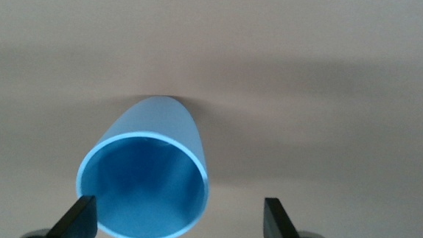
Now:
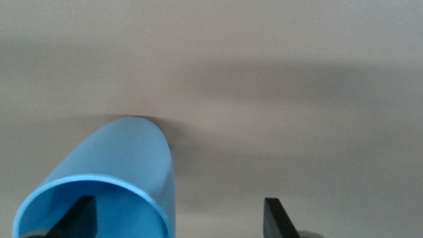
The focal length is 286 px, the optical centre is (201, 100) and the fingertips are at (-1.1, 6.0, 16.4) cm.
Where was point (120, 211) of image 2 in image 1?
[154, 177]
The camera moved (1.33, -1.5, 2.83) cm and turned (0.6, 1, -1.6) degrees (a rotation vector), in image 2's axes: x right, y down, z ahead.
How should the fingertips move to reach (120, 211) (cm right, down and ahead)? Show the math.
Same point in image 1: (154, 177)
Lens distortion: small
With the camera's turn undone = (154, 177) rotated by (-0.6, -1, 1.6) degrees = (147, 179)
Parallax in y = 179 - 211 = -32 px
Pixels from centre = 179 - 100 = 79 px
Depth = (focal length * move down - pixels from centre * move ahead) / parallax = (286 * (-1.5) - 79 * 2.83) / (-32) = (-429 - 223.57) / (-32) = -652.57 / (-32) = 20.4 cm
Right of the camera = (x - centre x) * depth / focal length = (120 - 201) * 20.4 / 286 = -5.8 cm
Down from the camera = (y - centre y) * depth / focal length = (211 - 100) * 20.4 / 286 = 7.9 cm
From the fingertips = (right, down, depth) - fingertips = (-5.8, 7.9, 20.4) - (-1.1, 6.0, 16.4) = (-4.7, 1.9, 4.0) cm
Is that point where the fingertips would close? no
